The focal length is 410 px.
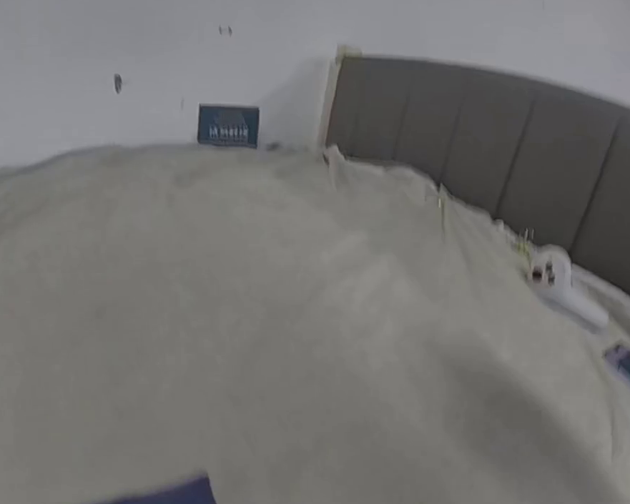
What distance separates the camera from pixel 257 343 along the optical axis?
0.988 feet

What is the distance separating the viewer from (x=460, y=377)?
31.3cm

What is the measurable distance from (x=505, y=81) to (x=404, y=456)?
705 mm

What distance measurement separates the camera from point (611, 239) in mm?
512

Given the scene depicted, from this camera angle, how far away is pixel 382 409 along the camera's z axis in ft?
0.859

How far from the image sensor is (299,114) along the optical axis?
4.063ft

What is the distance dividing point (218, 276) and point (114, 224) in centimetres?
18.3

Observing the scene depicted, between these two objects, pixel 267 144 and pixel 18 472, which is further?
pixel 267 144

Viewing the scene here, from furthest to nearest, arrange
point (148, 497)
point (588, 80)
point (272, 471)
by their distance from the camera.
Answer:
point (588, 80), point (272, 471), point (148, 497)

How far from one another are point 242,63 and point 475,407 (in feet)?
3.570

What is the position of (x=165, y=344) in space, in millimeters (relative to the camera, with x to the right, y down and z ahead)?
(-110, 65, 278)

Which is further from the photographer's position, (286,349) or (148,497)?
(286,349)

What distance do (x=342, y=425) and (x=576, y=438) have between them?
211 mm

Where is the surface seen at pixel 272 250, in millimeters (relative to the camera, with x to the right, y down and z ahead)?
(-46, -2, 452)

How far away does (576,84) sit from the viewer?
5.042 ft

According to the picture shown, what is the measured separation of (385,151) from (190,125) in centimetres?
53.2

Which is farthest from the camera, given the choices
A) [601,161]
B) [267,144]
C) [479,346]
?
[267,144]

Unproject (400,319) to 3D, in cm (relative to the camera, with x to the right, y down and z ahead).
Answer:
(8.1, 6.1, 37.2)

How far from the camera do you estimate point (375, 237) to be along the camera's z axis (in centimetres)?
54.3

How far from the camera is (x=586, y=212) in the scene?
0.549 m

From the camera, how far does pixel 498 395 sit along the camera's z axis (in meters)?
0.302

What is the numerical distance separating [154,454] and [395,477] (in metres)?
0.144

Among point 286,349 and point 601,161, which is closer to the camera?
point 286,349
